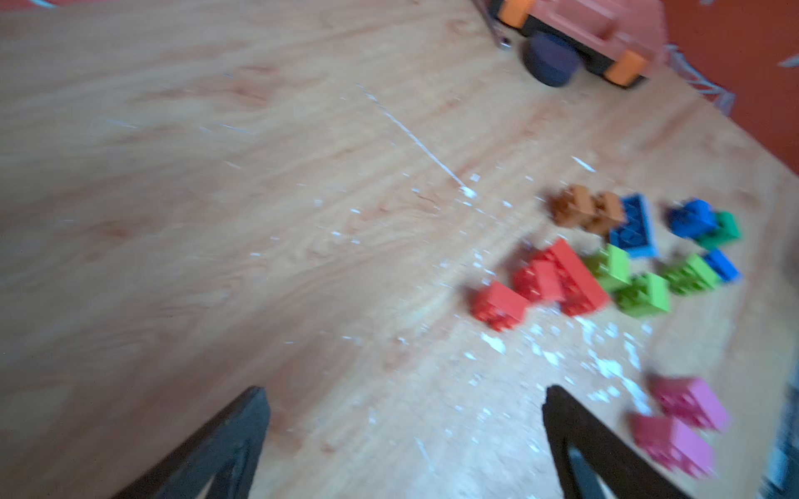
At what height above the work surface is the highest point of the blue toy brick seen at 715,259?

Approx. 3.1 centimeters.

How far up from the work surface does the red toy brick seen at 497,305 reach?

Approx. 3.0 centimeters.

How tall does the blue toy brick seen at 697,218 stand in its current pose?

Approx. 3.0 centimeters.

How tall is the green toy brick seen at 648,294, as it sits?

Approx. 3.1 centimeters.

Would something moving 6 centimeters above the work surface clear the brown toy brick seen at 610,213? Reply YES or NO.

YES.

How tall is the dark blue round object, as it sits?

Approx. 2.2 centimeters.

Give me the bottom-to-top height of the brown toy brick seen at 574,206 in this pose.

Approx. 3.0 centimeters.

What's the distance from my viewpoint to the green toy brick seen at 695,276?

Approx. 28.0 centimeters.

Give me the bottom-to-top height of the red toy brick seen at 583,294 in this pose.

Approx. 3.1 centimeters.

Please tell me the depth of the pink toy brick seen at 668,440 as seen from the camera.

Approx. 20.8 centimeters.

